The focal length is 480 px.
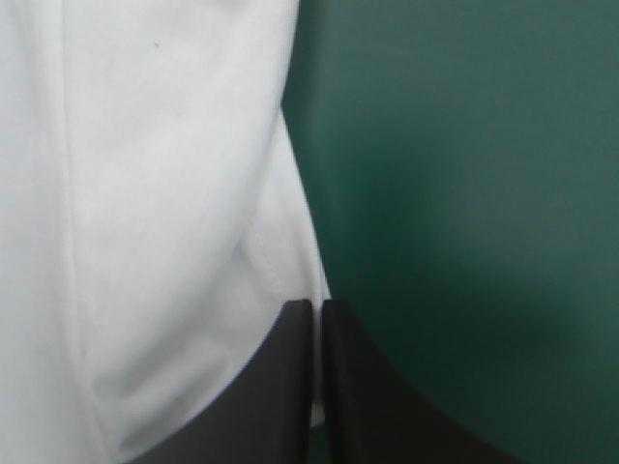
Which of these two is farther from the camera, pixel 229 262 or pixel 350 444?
pixel 229 262

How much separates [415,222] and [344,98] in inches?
1.49

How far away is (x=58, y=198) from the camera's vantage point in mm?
117

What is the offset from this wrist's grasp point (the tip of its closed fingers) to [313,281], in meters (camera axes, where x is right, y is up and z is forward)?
(0.000, 0.013, 0.002)

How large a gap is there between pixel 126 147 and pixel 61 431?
0.083 m

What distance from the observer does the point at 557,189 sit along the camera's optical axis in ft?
0.395

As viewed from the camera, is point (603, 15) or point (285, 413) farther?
point (603, 15)

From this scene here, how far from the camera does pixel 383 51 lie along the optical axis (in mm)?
124

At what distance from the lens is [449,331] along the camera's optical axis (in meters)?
0.127

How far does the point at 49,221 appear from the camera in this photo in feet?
0.395

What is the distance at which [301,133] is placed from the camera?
128mm

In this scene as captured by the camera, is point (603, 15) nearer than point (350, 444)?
No

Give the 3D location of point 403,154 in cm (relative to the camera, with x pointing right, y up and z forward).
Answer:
(2.5, 1.5, 12.5)

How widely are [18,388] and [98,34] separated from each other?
0.324 feet

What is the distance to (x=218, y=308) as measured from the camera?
125 millimetres

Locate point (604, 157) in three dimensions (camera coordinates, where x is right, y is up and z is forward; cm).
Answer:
(7.3, 1.3, 11.8)

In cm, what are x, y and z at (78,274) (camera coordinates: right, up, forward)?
(-5.5, -1.5, 11.6)

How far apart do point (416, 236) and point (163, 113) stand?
7.0 centimetres

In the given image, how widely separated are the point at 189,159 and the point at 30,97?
0.043 meters

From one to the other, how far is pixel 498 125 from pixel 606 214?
3.4 centimetres

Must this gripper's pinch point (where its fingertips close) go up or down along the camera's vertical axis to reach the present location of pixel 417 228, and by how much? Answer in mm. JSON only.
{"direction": "up", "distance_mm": 27}

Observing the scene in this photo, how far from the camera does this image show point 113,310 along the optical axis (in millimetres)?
115

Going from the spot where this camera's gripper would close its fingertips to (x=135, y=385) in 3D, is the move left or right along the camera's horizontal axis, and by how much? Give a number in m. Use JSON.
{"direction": "left", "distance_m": 0.044}

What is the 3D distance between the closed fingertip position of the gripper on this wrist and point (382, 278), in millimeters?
24

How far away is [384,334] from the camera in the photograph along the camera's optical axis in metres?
0.129
